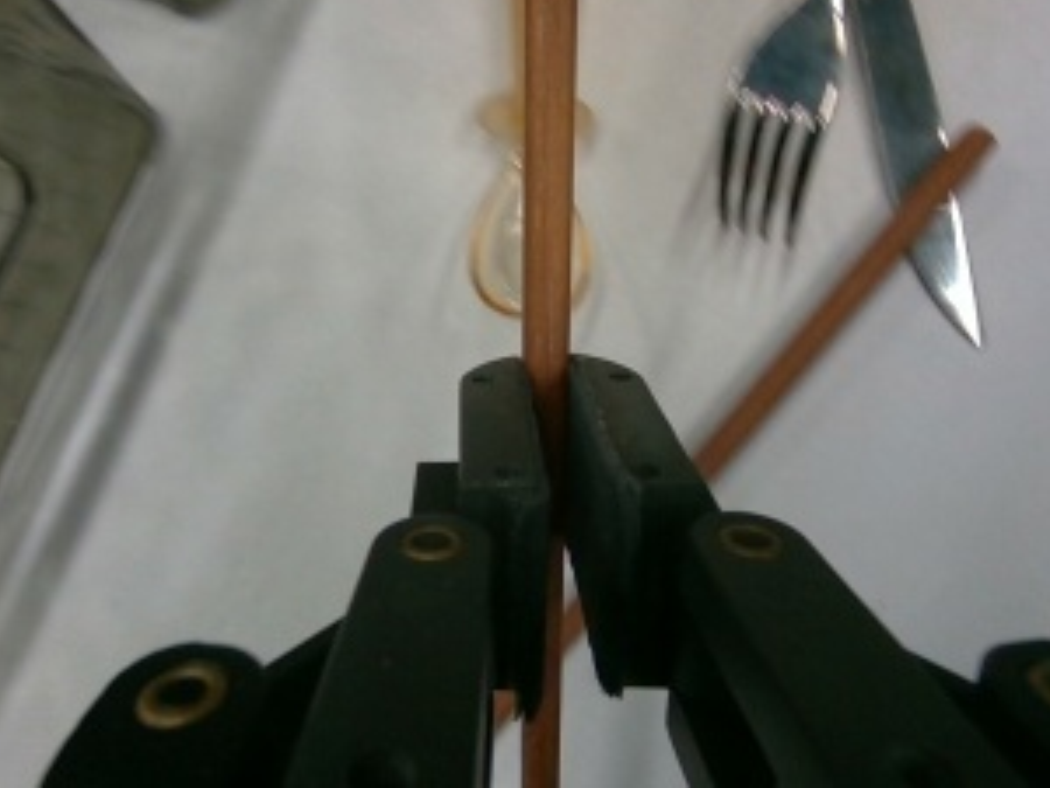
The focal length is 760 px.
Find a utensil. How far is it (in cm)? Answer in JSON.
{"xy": [785, 96], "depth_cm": 18.6}
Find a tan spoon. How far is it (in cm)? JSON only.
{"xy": [495, 246], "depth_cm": 18.4}
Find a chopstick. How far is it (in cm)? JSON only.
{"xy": [953, 166], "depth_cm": 17.8}
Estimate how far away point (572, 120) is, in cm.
8.6
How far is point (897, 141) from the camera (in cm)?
18.0
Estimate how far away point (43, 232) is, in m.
0.166
